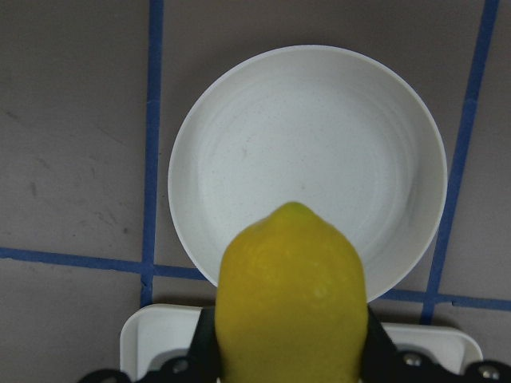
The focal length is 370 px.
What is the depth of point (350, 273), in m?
0.128
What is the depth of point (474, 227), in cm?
29.4
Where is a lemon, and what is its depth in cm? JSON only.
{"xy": [291, 311], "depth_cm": 11.8}
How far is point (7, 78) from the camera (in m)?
0.274
